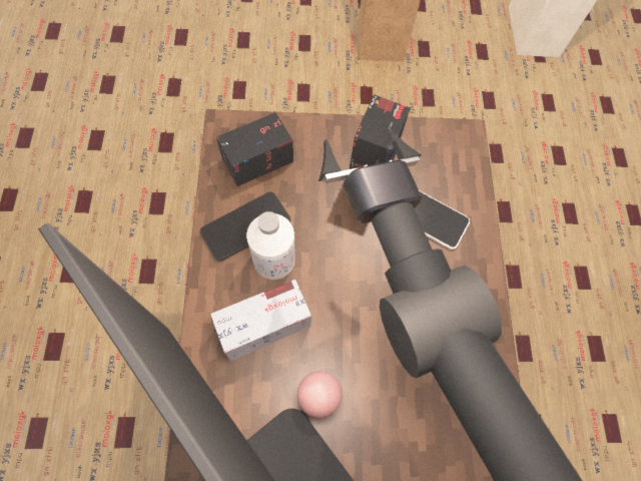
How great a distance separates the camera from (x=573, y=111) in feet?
6.655

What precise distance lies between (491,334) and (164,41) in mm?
1975

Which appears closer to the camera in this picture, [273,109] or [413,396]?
[413,396]

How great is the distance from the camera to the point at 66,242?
399 millimetres

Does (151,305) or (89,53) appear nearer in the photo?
(151,305)

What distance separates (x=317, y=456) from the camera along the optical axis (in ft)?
2.435

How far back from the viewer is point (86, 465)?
4.904 feet

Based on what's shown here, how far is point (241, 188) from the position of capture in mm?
913

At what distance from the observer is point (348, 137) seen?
961 mm

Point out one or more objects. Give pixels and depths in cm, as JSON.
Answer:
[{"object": "box", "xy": [255, 148], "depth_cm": 86.1}, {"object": "phone", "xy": [235, 223], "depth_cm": 87.8}, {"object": "ball", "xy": [319, 394], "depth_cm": 72.1}]

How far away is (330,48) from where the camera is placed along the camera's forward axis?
2.103 meters

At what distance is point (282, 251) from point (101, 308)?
15.85 inches

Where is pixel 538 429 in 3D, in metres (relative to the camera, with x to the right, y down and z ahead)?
(0.201, 0.174, 0.459)

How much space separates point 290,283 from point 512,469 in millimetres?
417

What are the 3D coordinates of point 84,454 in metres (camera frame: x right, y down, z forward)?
(-0.683, 0.621, 1.506)

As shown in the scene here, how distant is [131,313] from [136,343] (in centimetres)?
9.5

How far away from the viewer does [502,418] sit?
18.19 inches
